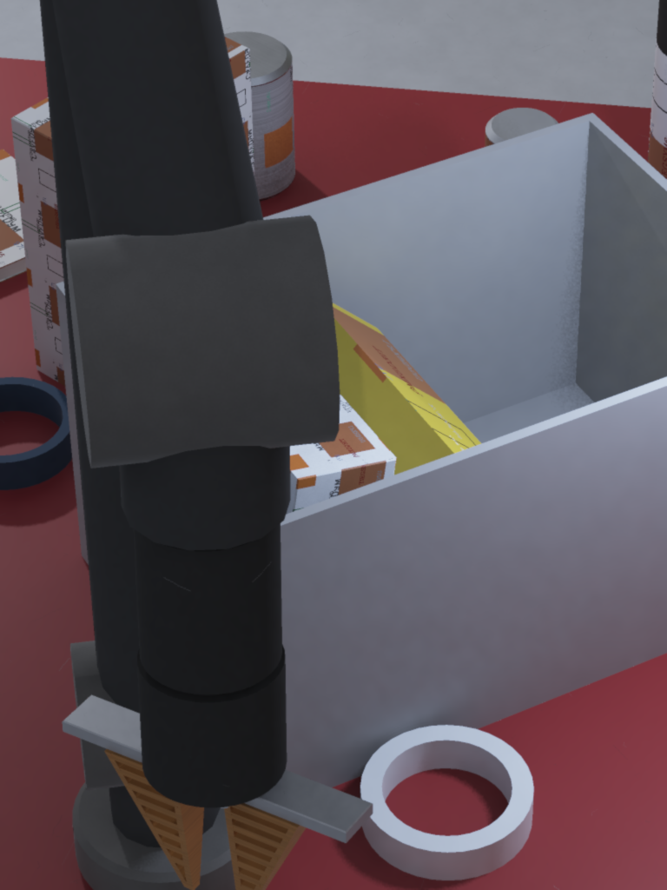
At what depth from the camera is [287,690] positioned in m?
1.617

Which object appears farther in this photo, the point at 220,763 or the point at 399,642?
the point at 399,642

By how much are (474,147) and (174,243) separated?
1225 millimetres

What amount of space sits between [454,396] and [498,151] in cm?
19.2

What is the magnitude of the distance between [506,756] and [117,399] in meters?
0.738

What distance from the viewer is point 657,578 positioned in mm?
1723

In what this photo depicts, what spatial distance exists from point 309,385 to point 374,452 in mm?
622

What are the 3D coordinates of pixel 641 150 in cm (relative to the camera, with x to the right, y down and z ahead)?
(23.8, -22.7, 219.6)

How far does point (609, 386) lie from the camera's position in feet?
6.326

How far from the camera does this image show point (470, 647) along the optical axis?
1.674 metres

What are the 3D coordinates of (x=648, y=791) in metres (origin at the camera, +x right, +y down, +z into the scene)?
(0.186, 0.205, 1.681)

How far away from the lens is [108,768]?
5.066 feet

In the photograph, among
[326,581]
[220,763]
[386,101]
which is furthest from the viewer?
[386,101]

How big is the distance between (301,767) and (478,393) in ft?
1.211

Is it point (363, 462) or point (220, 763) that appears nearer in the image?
point (220, 763)

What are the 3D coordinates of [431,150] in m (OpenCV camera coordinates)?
(0.076, -0.228, 2.200)

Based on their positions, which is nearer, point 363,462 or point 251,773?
point 251,773

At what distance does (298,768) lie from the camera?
5.452 ft

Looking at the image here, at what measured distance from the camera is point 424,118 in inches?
87.98

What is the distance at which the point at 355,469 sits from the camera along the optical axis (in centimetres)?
159.8

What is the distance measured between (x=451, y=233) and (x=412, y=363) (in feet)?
0.329

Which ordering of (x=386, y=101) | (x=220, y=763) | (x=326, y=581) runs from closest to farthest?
1. (x=220, y=763)
2. (x=326, y=581)
3. (x=386, y=101)

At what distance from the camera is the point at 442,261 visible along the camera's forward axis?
1842mm
